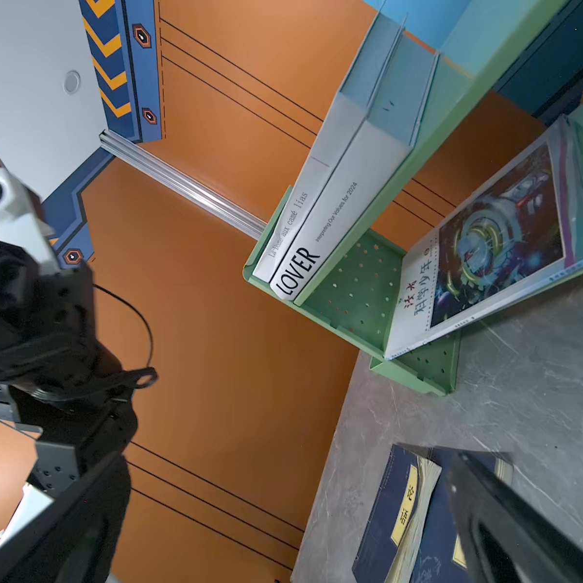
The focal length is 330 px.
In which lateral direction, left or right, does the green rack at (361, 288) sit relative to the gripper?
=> right
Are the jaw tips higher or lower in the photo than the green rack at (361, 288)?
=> lower
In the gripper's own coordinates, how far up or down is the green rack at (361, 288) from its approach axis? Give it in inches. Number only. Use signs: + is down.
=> 5.7
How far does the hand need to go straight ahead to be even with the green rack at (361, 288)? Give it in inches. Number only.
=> 15.5
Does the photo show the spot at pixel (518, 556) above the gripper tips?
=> no
